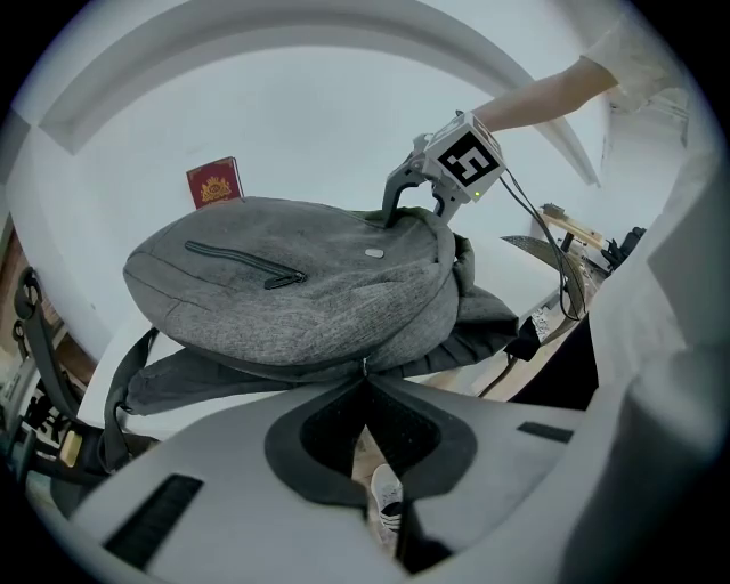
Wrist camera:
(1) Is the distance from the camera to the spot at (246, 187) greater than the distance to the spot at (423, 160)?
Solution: Yes.
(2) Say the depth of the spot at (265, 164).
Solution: The spot at (265, 164) sits about 422 mm away.
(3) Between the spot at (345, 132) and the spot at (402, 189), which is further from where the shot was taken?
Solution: It's the spot at (345, 132).
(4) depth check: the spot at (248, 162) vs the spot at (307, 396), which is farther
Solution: The more distant is the spot at (248, 162).
